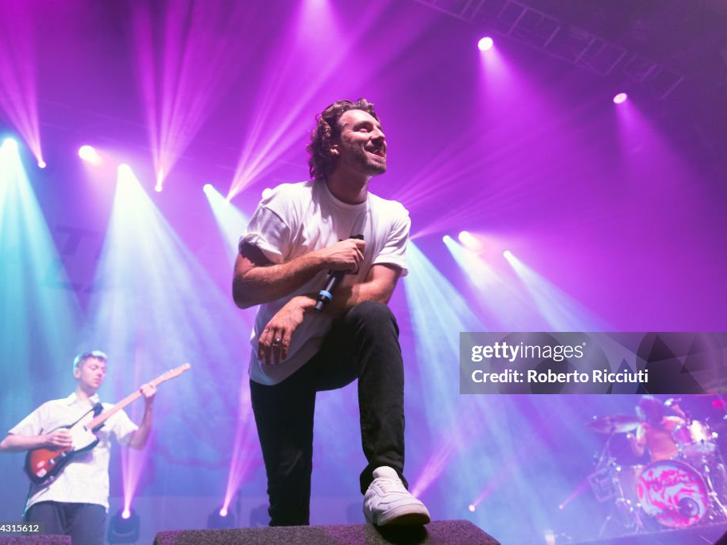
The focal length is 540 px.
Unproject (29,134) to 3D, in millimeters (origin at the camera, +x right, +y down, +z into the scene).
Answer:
(-3147, -1304, 5239)

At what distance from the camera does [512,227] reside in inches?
280

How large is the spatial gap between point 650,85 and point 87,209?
632 cm

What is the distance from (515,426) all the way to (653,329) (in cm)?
208

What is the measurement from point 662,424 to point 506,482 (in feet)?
6.81

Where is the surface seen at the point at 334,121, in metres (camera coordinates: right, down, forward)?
(-0.10, -0.52, 1.88)

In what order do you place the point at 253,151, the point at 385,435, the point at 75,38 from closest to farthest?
1. the point at 385,435
2. the point at 75,38
3. the point at 253,151

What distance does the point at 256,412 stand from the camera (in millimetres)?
1664

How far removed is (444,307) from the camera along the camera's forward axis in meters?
7.25

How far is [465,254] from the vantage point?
7402 mm

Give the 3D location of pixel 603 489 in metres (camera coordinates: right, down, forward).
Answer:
(2.69, 2.43, 6.01)

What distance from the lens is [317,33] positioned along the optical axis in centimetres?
554

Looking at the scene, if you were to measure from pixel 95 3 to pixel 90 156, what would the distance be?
1476 millimetres

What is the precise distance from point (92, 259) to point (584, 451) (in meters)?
6.40

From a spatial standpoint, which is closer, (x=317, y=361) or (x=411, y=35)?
(x=317, y=361)

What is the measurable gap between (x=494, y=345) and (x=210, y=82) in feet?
13.3

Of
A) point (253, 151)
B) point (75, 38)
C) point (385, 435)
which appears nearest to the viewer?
point (385, 435)

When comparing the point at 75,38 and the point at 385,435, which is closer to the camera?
the point at 385,435

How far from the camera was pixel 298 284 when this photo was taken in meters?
1.51

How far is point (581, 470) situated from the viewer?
7115 millimetres

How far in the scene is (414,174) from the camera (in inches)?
263

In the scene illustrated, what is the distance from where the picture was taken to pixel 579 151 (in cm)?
654
